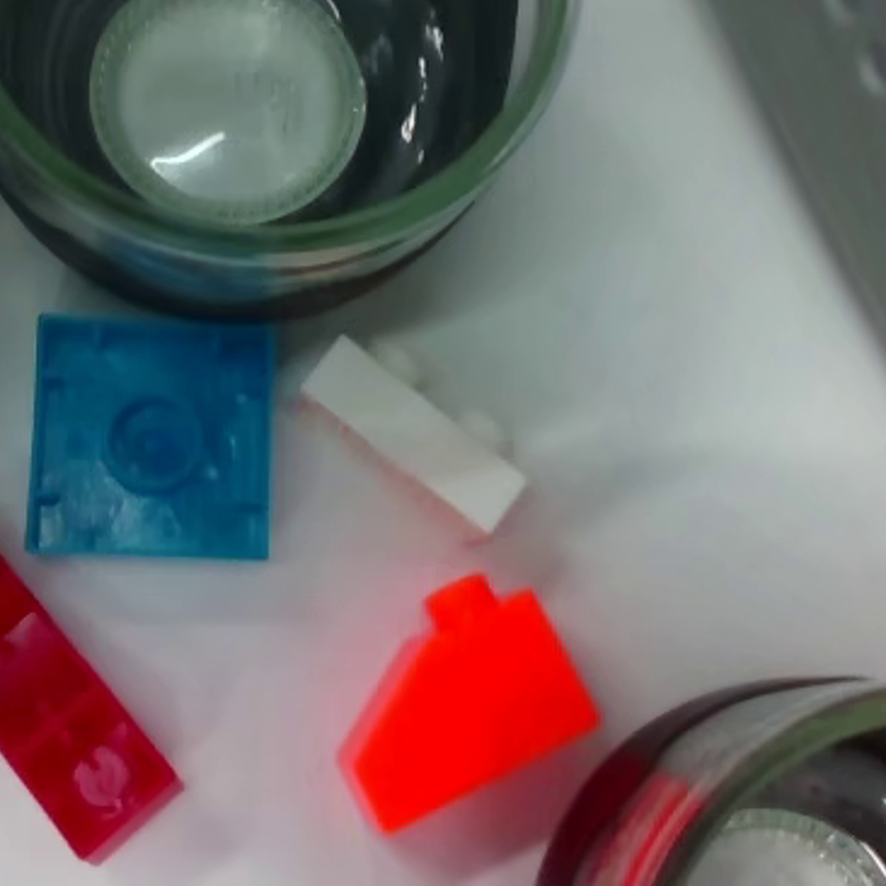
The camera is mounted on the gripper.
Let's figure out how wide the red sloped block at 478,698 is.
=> 0.02 meters
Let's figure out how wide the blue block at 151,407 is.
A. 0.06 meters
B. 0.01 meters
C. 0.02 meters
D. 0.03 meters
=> D.
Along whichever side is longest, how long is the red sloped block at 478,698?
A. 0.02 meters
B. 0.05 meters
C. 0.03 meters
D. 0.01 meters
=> C.
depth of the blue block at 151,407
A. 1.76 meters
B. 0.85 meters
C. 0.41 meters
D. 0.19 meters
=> D.
